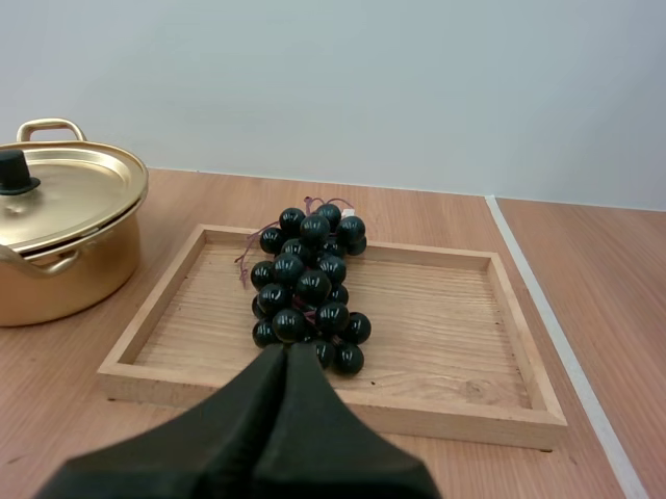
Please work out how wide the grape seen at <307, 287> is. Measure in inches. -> 0.8
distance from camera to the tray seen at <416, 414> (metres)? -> 0.221
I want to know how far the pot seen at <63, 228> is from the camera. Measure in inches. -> 10.0
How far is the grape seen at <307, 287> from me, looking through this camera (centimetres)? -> 24.9
